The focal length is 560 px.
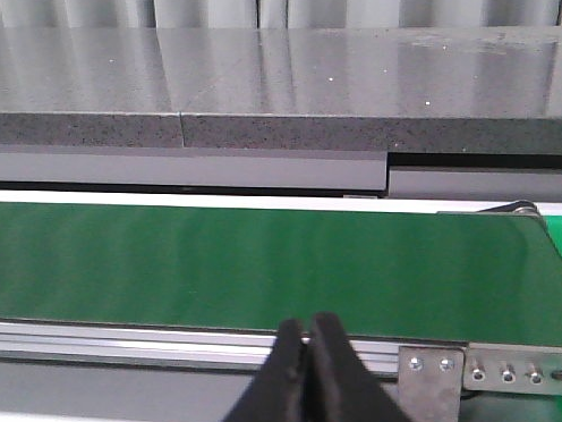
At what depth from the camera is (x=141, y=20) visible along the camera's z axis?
3.974 feet

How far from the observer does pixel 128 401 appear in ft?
1.174

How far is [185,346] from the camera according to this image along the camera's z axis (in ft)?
1.023

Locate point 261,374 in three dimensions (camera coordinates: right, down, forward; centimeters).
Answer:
(-0.3, 2.6, 8.9)

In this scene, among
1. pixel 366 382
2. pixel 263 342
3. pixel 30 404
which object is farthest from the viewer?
pixel 30 404

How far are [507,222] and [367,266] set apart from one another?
0.390 ft

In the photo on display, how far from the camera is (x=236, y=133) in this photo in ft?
1.935

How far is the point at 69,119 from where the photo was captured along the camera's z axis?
0.612 meters

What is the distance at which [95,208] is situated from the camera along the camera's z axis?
0.450 m

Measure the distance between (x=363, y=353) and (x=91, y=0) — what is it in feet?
3.802

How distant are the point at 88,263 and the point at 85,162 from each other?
0.301 metres

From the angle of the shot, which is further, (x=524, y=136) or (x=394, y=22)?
(x=394, y=22)

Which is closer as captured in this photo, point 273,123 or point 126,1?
point 273,123

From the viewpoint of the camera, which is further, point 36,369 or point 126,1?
point 126,1

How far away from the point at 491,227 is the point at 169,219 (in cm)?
23.7

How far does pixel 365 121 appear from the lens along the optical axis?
0.562 metres

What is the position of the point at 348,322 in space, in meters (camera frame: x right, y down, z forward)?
(0.037, 0.061, 0.306)

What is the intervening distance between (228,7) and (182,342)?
0.986 meters

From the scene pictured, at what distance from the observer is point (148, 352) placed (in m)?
0.315

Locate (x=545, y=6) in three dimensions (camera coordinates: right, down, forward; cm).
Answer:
(51.4, -39.7, 107.1)

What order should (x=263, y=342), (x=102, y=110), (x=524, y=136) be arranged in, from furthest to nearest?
1. (x=102, y=110)
2. (x=524, y=136)
3. (x=263, y=342)

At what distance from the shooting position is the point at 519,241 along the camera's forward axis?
37.6 cm

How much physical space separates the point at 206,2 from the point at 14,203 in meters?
0.837
